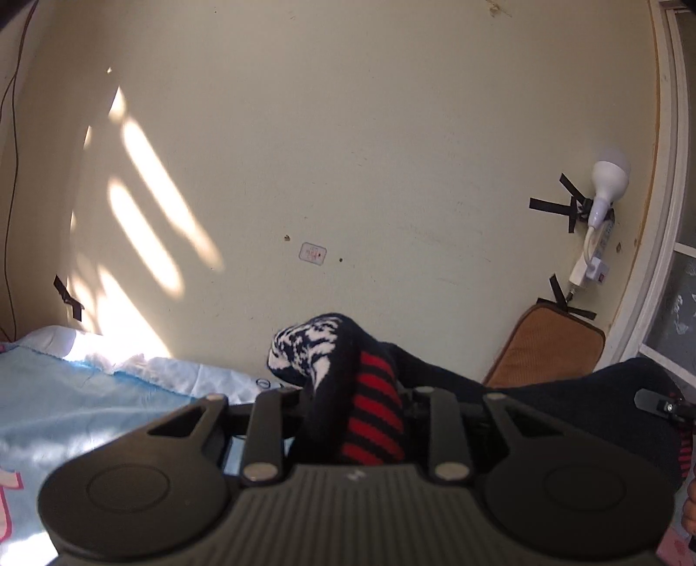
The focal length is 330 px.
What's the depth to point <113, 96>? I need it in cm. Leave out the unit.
28
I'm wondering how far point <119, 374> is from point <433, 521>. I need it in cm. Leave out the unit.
44
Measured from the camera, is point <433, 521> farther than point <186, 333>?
No.
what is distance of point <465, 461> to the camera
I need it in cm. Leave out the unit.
6
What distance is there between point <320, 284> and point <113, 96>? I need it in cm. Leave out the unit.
41
